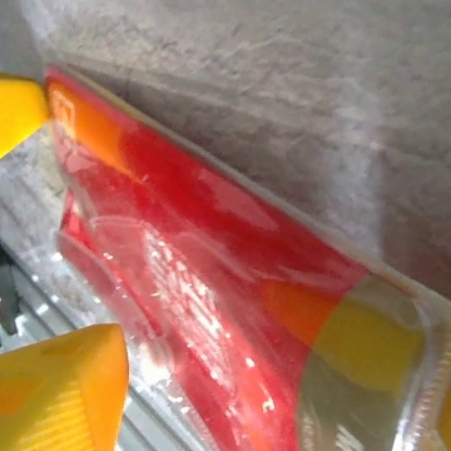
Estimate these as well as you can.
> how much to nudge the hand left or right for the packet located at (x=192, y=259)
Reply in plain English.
Should be 15 mm left.
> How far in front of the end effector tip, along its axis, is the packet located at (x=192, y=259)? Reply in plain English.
20 mm.
